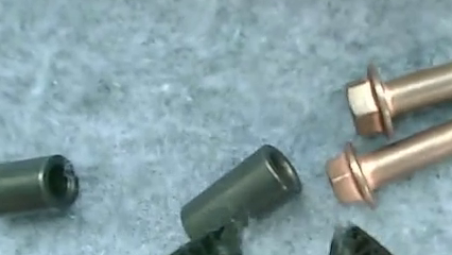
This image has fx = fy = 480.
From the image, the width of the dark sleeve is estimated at 15 mm.
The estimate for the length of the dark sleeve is 39 mm.
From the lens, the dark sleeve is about 137 mm away.
